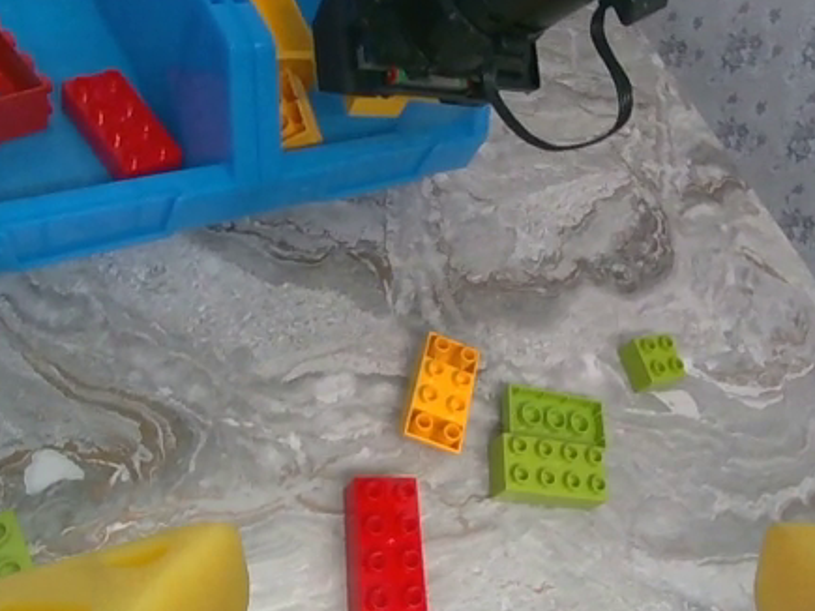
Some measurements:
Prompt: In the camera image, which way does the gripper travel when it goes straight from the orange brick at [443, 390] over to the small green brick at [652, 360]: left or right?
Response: Right.

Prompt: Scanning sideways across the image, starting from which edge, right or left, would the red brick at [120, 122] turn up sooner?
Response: Left.

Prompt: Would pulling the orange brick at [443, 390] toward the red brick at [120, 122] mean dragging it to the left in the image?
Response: Yes.

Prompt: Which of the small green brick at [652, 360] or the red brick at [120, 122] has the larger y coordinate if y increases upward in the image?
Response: The red brick.

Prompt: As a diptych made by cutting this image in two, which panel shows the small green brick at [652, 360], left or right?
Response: Right.

